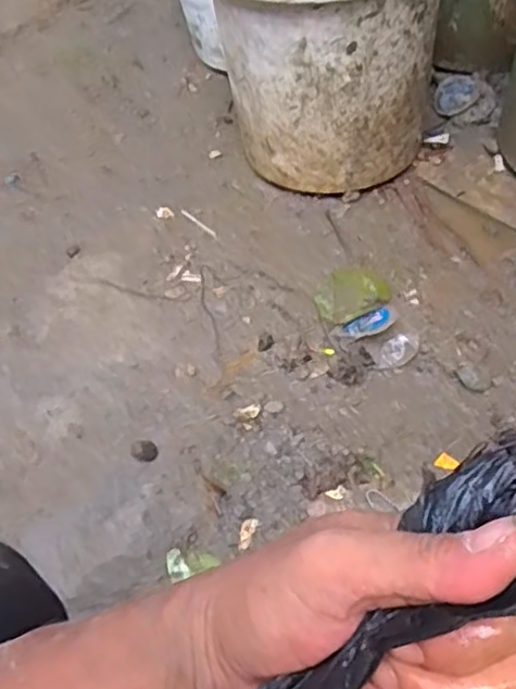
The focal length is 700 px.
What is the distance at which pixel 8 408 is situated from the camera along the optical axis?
2.658 ft

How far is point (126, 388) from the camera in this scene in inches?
32.13

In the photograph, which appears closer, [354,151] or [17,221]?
[354,151]

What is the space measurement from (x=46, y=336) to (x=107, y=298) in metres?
0.09

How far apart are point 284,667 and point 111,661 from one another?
0.07m

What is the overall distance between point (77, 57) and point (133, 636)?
120.2cm

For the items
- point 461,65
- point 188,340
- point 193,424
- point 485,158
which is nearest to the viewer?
point 193,424

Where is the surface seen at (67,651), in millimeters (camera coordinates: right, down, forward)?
(-68, 110, 257)

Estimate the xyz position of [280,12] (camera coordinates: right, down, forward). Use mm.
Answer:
(26, -370, 772)

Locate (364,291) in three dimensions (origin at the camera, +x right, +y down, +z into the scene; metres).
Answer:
(0.133, -0.066, 0.866)

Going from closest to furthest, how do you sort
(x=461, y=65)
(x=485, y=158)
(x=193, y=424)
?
(x=193, y=424), (x=485, y=158), (x=461, y=65)

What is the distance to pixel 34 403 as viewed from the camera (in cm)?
81.1

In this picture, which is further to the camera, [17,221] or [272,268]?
[17,221]

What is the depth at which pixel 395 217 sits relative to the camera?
951mm

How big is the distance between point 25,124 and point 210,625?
3.533ft

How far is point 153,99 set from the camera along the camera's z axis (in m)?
1.16

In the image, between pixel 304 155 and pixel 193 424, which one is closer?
pixel 193 424

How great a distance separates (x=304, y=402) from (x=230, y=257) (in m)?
0.25

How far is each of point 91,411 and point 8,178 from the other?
474 millimetres

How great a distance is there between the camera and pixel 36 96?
119.9cm

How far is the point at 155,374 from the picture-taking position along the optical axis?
83.8 cm

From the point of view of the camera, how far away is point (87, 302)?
0.91m

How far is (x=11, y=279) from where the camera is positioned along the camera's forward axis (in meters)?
0.95
